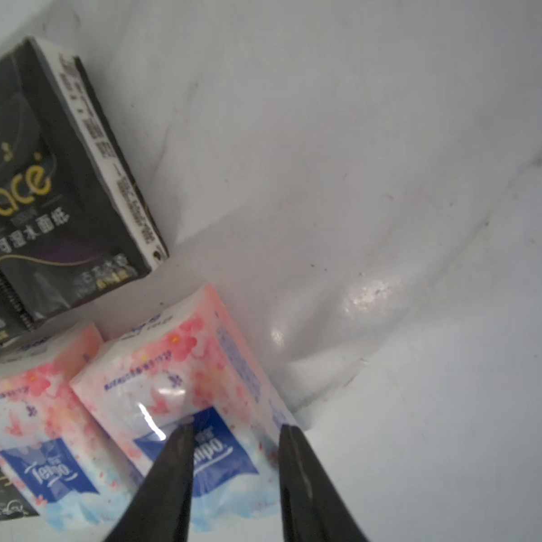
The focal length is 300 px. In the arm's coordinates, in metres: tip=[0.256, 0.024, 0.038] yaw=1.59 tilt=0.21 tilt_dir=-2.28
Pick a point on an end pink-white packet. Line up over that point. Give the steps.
End pink-white packet: at (170, 371)
Where the gripper would land: (239, 445)
Gap right in the picture ≈ -0.021 m
Gap up in the picture ≈ 0.024 m
Picture right, in the arm's axes = (cos(yaw), sin(yaw)) = (cos(1.59), sin(1.59)) = (-0.019, 1.000)
Picture up, in the arm's axes = (-sin(yaw), cos(yaw)) = (-1.000, -0.019)
Move = gap right × picture right + gap up × picture up = -0.021 × (-0.019, 1.000) + 0.024 × (-1.000, -0.019) = (-0.024, -0.021) m
Goal = tip + move = (0.256, 0.024) + (-0.024, -0.021) = (0.232, 0.003) m
Distance to move = √((-0.024)² + (-0.021)²) = 0.032 m
Lined up to begin with (within 0.02 m)? 0.032 ≥ 0.02, so no
